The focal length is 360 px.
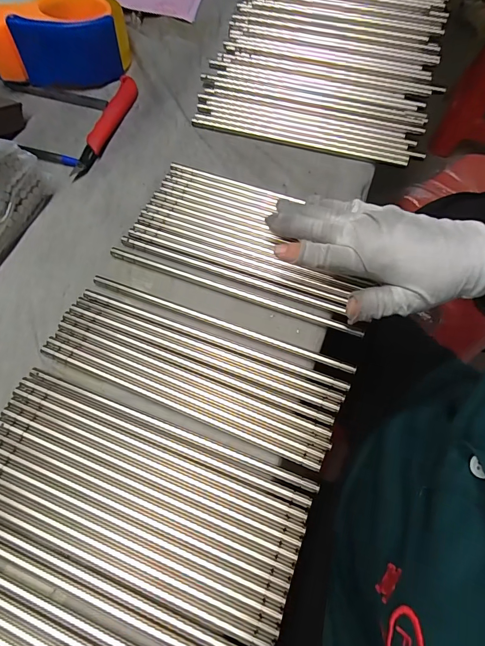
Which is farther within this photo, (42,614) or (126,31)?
(126,31)

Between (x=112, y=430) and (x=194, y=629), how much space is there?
0.133 metres

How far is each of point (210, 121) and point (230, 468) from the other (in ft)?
1.157

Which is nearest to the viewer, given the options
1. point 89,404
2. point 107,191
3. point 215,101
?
point 89,404

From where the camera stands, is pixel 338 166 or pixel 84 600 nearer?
pixel 84 600

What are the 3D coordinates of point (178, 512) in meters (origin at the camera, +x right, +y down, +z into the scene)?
(-0.042, 0.127, 0.238)

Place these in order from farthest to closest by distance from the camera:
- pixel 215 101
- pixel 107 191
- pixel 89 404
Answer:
pixel 215 101
pixel 107 191
pixel 89 404

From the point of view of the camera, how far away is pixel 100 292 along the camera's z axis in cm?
30.6

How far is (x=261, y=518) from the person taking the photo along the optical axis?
0.776ft

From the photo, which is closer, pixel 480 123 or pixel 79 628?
pixel 79 628

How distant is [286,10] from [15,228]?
1.361 ft

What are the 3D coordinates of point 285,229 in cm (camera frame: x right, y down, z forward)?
(3.6, -7.8, 29.7)

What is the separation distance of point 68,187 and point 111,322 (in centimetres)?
16.2

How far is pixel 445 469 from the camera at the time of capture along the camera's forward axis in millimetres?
188

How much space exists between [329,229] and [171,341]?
15.5 centimetres

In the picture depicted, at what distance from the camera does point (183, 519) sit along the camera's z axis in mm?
236

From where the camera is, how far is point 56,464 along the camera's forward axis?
251 millimetres

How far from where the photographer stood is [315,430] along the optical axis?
0.849 feet

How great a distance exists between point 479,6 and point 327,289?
189.5 centimetres

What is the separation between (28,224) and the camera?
340 mm

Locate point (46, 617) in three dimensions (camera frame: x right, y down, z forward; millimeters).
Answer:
(-119, 179, 216)

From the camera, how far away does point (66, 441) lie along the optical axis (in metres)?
0.257

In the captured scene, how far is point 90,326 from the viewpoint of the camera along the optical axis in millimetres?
293
